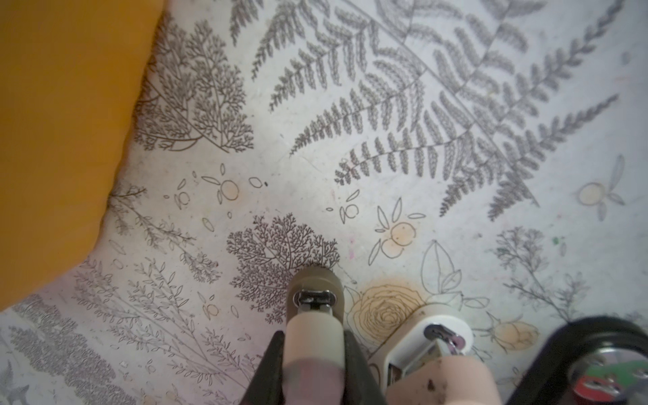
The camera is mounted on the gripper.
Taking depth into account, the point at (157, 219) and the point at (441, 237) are 0.140 m apart.
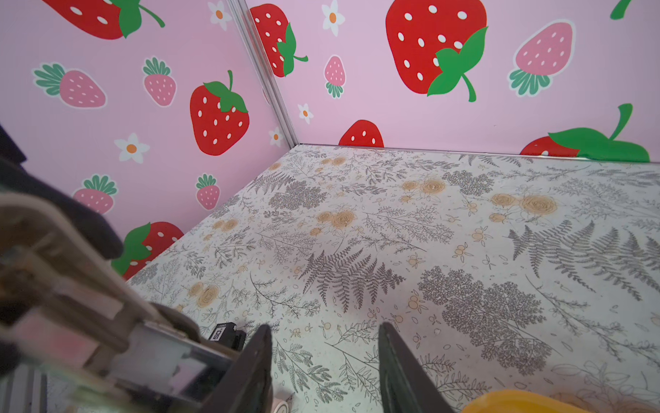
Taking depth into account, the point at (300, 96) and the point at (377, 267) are 0.565 m apart.
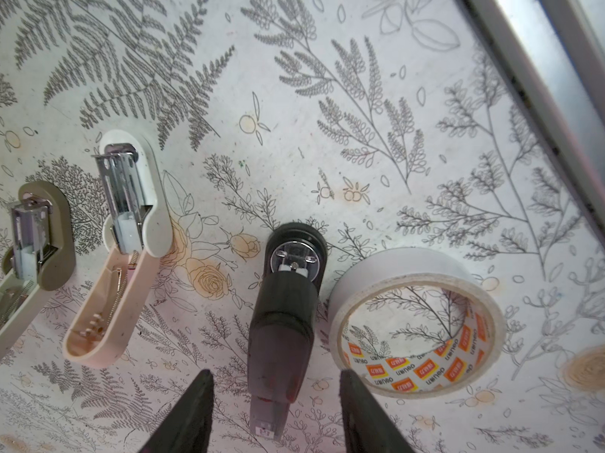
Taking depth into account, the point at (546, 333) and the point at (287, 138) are 0.191 m apart.
